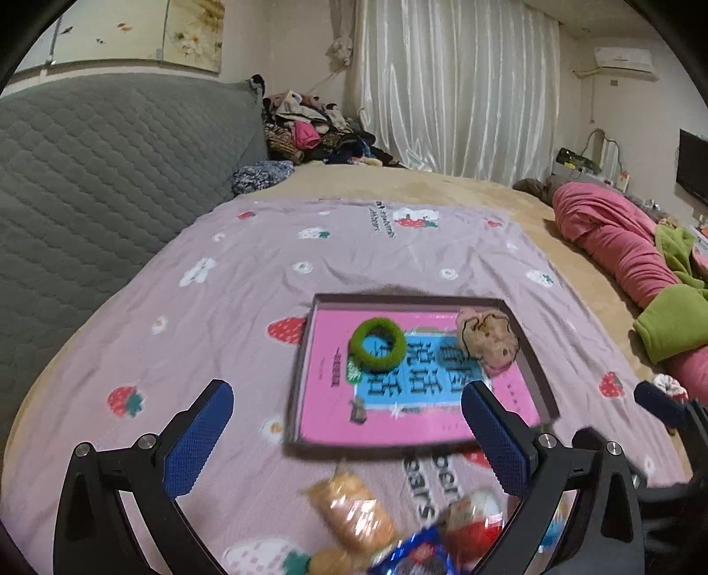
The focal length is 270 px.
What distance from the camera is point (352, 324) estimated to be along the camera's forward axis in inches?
15.45

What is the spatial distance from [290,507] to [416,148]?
2553 mm

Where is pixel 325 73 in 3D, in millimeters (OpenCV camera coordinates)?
(-223, -2088, 1827)

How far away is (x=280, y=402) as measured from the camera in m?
0.291

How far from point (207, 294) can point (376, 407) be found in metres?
0.338

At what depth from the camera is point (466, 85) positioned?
174.3cm

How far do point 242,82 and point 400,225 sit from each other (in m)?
1.456

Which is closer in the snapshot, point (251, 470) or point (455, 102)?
point (251, 470)

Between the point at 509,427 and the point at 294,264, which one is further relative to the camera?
the point at 294,264

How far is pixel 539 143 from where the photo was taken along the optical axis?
202.7 centimetres

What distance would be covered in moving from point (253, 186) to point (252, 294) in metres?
0.794

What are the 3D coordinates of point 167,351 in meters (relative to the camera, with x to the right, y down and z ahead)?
(-0.261, 0.070, 0.323)

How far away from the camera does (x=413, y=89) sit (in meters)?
1.788

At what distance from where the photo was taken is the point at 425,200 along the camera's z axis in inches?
35.50

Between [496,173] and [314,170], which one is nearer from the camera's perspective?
[314,170]

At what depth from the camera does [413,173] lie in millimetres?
1307

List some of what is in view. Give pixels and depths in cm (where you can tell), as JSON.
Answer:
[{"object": "grey quilted headboard", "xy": [89, 176]}, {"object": "green hair ring", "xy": [378, 344]}, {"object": "beige scrunchie", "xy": [486, 342], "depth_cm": 31.5}, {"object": "shallow box", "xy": [537, 380], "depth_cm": 28.8}]

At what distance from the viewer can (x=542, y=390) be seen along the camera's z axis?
273 mm
